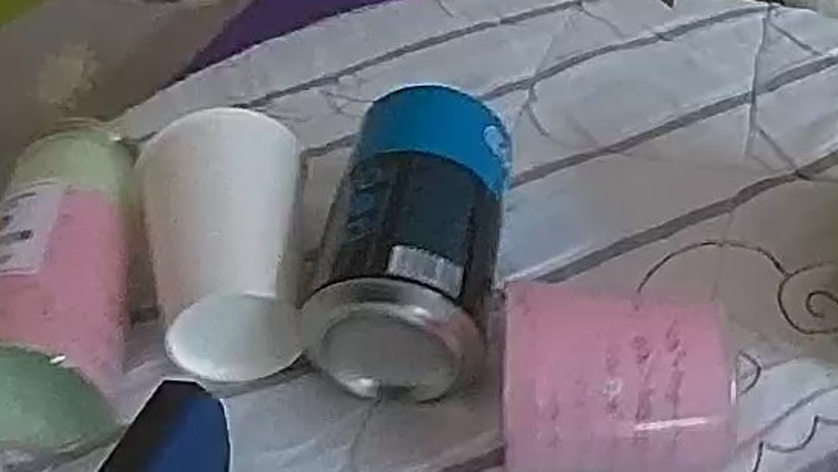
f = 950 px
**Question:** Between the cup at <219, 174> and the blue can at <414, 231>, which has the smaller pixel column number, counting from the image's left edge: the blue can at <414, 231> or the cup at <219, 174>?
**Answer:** the cup

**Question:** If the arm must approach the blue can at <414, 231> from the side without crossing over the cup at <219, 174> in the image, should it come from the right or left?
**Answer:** right

